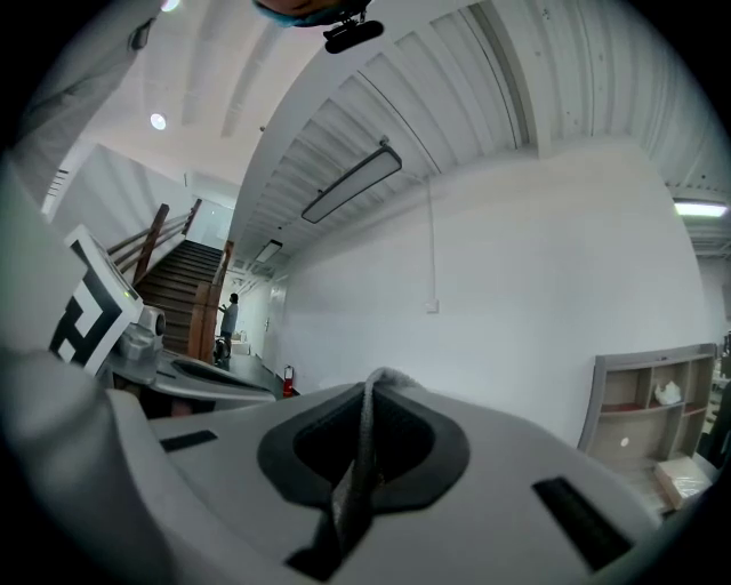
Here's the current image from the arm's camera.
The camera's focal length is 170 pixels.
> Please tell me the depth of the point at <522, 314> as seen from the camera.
0.8 meters
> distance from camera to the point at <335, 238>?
2.5 meters
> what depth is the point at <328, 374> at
1.9 meters
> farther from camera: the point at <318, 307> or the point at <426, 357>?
the point at <318, 307>
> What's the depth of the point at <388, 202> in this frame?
1.8 meters
